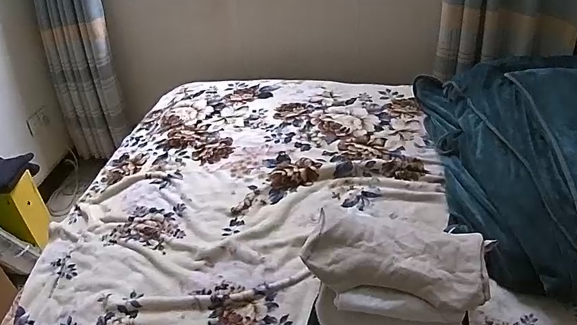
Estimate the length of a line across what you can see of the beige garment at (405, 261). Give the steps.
Real size ≈ 29.5 cm
Edges: (305, 243), (487, 277)
Size in the image = sqrt((487 - 305)^2 + (277 - 243)^2) = 185 px
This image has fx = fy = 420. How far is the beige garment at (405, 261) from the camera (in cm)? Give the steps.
Depth = focal length * real size / size in the image = 420 * 29.5 / 185 = 67.0 cm
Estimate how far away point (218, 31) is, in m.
1.703
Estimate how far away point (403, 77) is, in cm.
173.7
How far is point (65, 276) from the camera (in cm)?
80.7
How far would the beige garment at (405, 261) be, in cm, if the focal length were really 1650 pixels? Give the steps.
Depth = focal length * real size / size in the image = 1650 * 29.5 / 185 = 263.1 cm
